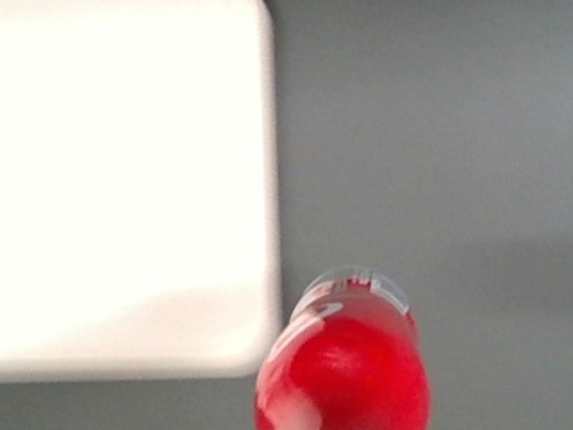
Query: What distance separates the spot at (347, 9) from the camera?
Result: It's roughly 447 mm from the lens.
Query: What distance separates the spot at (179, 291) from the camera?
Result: It's roughly 477 mm from the lens.
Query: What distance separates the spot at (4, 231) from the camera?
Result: It's roughly 474 mm from the lens.
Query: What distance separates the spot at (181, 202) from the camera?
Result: It's roughly 467 mm from the lens.
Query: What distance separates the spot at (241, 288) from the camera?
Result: It's roughly 475 mm from the lens.
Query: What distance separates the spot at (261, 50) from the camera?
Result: It's roughly 450 mm from the lens.
